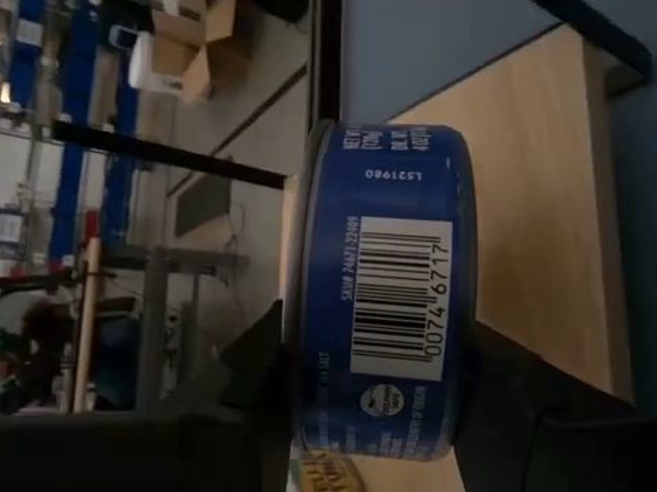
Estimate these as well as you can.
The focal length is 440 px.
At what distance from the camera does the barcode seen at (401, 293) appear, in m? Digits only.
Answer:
0.08
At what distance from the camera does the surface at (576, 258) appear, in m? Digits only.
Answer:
0.12
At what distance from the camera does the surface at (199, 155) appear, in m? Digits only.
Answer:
0.27
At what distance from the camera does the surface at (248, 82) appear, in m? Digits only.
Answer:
2.95
